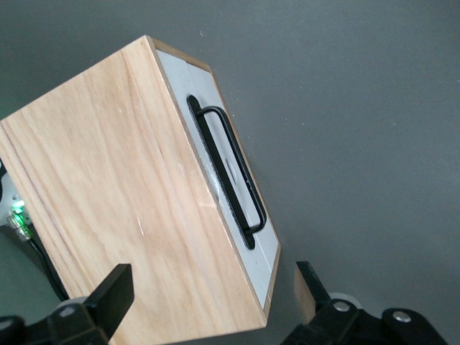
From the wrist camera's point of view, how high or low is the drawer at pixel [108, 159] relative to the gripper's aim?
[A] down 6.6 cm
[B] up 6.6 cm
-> [B] up 6.6 cm
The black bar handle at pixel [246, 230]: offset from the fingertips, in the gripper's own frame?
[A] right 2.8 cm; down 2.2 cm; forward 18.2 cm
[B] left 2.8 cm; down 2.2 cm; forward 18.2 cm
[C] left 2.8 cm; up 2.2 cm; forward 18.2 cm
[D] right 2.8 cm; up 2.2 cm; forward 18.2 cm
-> [A] right 2.8 cm; down 2.2 cm; forward 18.2 cm
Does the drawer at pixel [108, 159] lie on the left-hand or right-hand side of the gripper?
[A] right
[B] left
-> [B] left
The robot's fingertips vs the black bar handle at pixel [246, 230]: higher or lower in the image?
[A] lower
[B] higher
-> [A] lower
